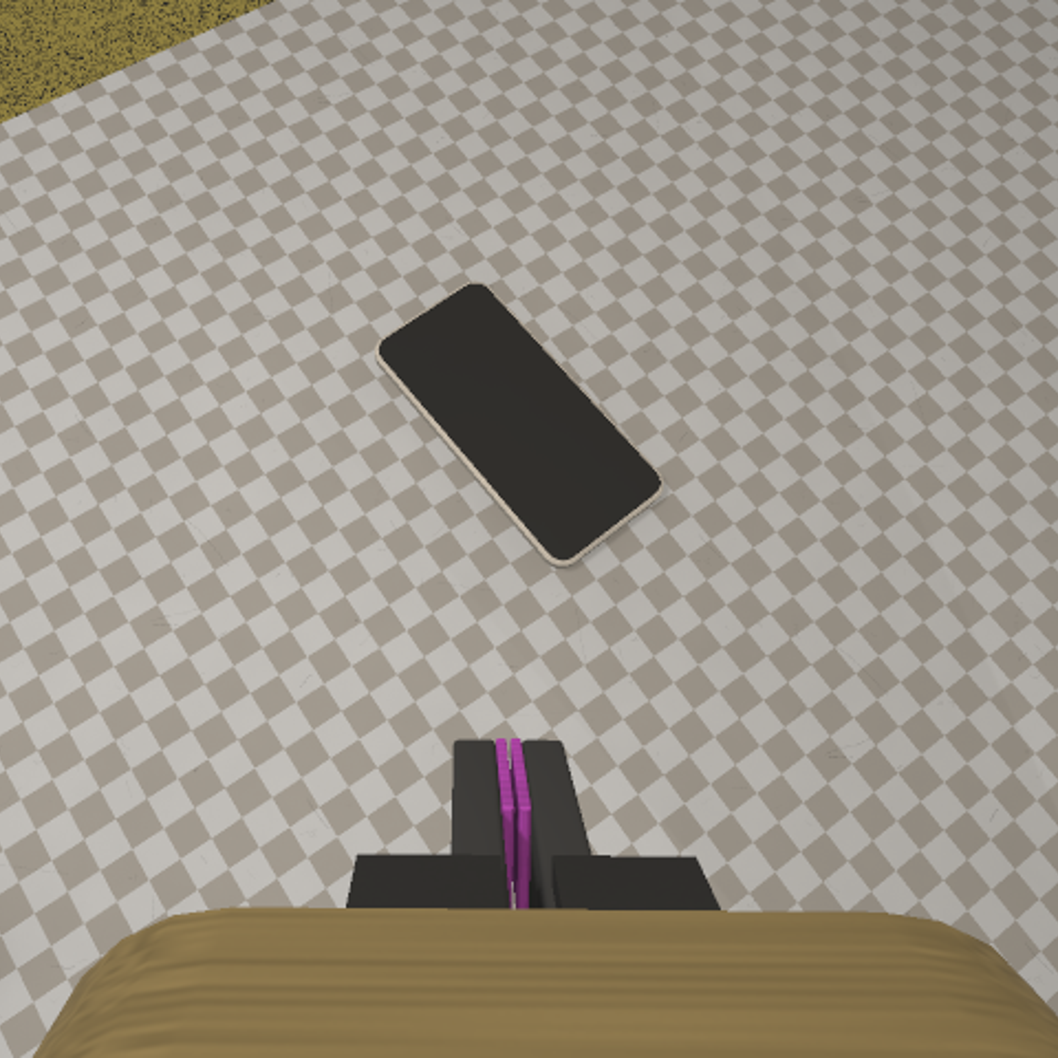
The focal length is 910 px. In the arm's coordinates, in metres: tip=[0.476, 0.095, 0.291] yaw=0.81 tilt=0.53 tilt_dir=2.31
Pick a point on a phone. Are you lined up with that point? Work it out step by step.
Phone: pixel (519, 424)
Spot straight below the gripper: (451, 827)
Error right in the image ≈ 0.031 m
Error up in the image ≈ 0.191 m
Image right, in the arm's axes = (cos(yaw), sin(yaw)) = (cos(0.81), sin(0.81)) = (0.689, 0.724)
Image up, in the arm's axes = (-sin(yaw), cos(yaw)) = (-0.724, 0.689)
Move = error right × image right + error up × image up = 0.031 × (0.689, 0.724) + 0.191 × (-0.724, 0.689) = (-0.117, 0.154) m
New position = tip + move = (0.476, 0.095) + (-0.117, 0.154) = (0.359, 0.249) m
Length of the move = √((-0.117)² + 0.154²) = 0.193 m
Lined up (within 0.02 m)? 0.193 ≥ 0.02, so no
